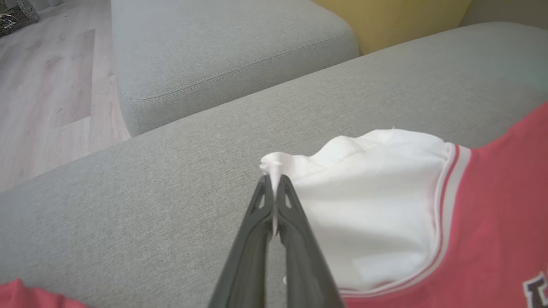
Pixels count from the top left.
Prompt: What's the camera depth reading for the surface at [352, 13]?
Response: About 53.2 cm

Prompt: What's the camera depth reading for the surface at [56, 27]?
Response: About 167.5 cm

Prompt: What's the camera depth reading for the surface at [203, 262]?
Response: About 15.5 cm

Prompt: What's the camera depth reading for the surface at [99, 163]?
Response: About 24.0 cm

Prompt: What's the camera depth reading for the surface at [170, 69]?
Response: About 38.9 cm

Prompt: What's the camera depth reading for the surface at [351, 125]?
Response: About 22.5 cm

